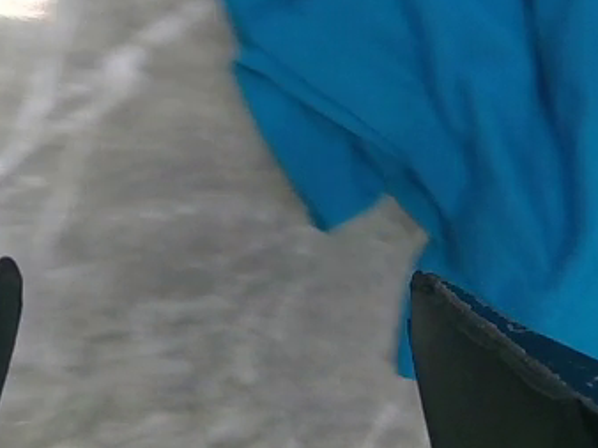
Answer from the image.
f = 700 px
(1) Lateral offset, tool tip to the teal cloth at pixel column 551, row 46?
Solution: Right by 12.3 centimetres
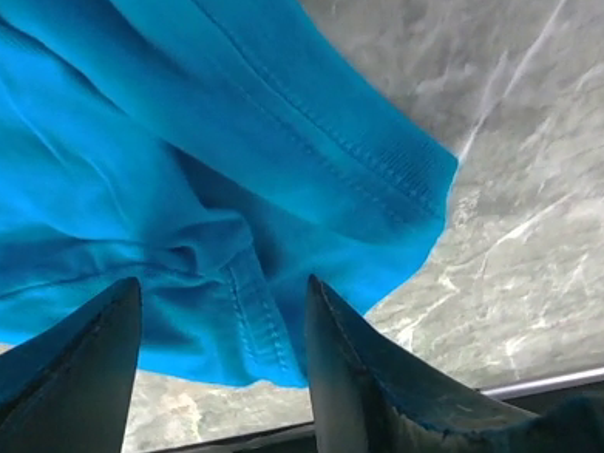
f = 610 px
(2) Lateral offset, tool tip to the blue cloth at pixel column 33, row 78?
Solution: Left by 3.8 centimetres
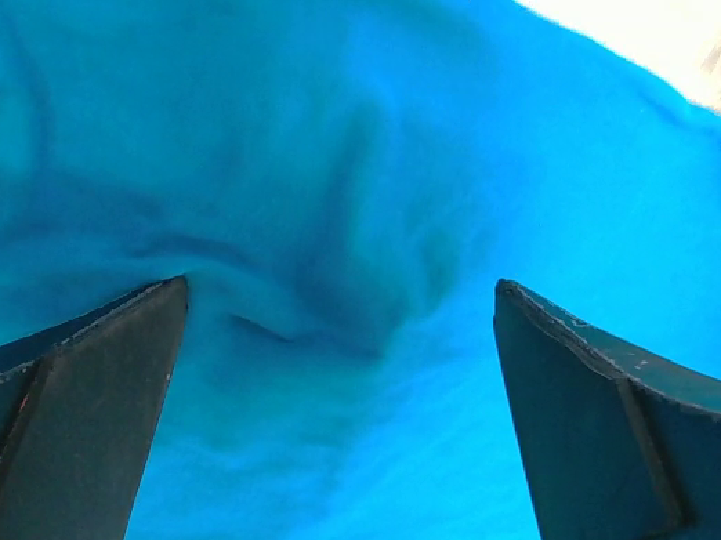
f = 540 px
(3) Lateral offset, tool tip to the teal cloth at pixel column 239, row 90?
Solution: Left by 2.4 centimetres
